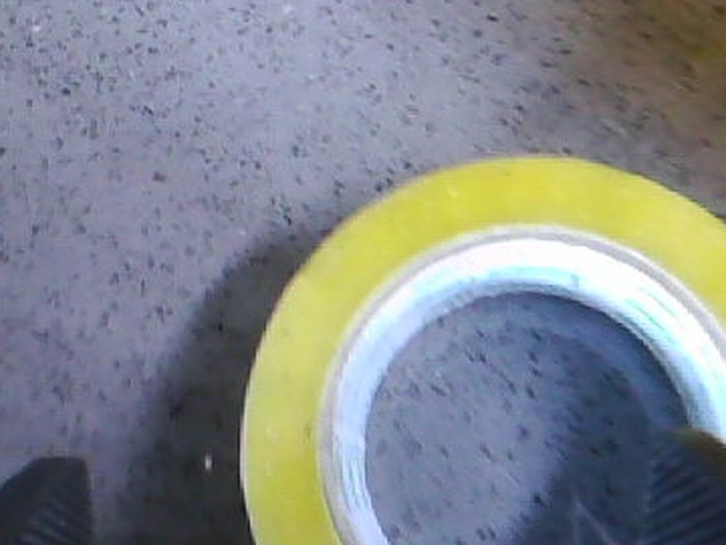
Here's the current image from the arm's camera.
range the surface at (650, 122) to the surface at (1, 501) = 0.196 m
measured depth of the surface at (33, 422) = 0.255 m
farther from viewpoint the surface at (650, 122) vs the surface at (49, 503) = the surface at (650, 122)
